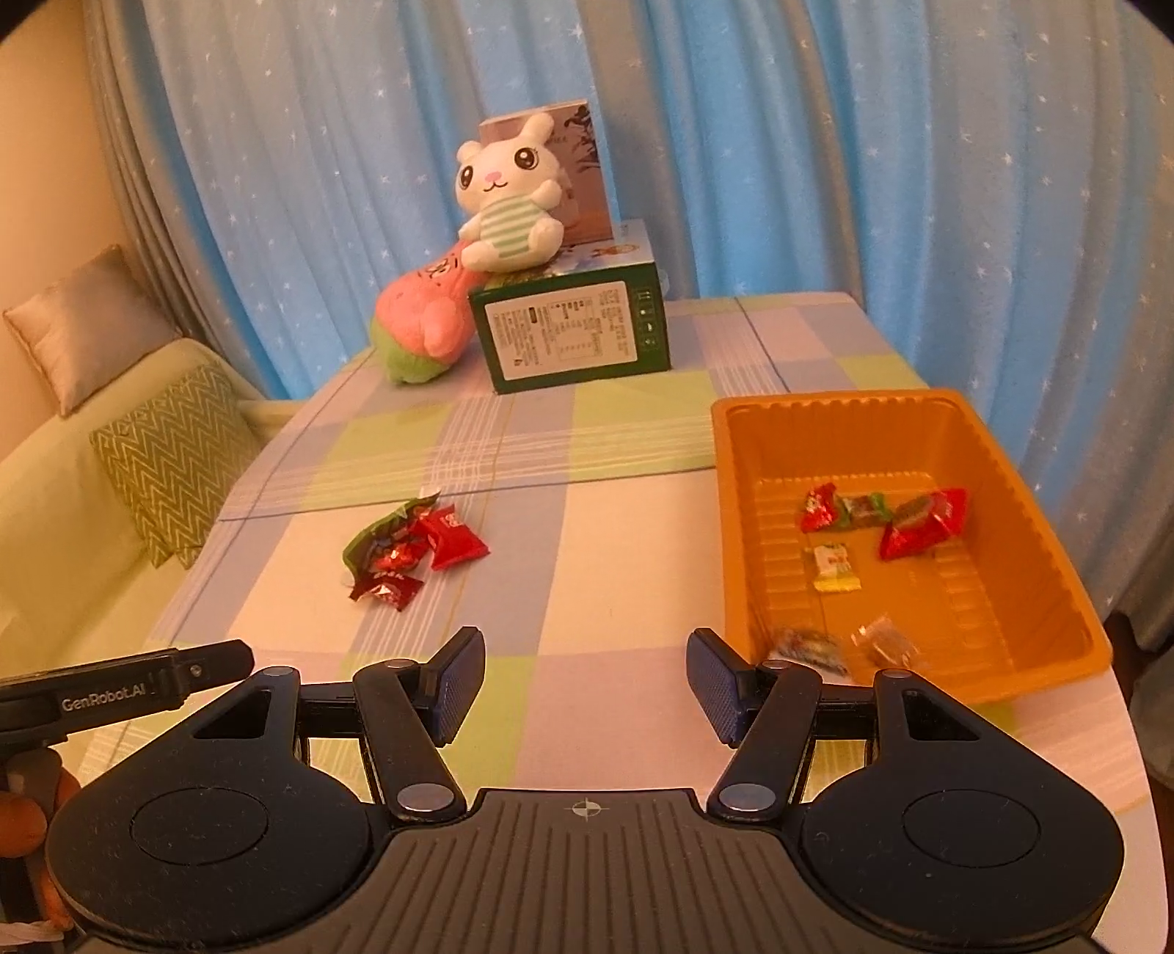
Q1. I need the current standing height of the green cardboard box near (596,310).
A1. 0.129 meters.

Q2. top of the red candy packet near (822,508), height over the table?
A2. 0.023 meters.

